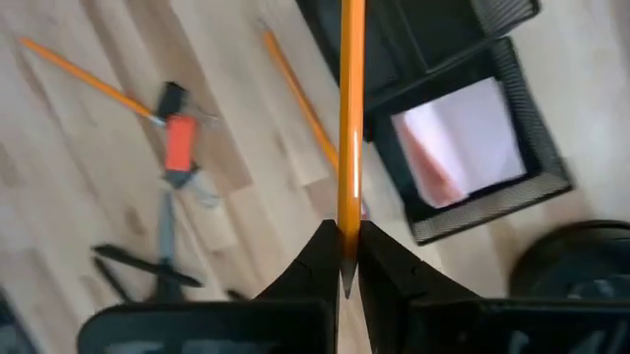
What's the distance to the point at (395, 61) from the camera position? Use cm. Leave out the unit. 23.7
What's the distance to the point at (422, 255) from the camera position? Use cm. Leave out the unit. 28.0
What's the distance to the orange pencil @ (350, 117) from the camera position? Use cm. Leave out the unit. 9.5
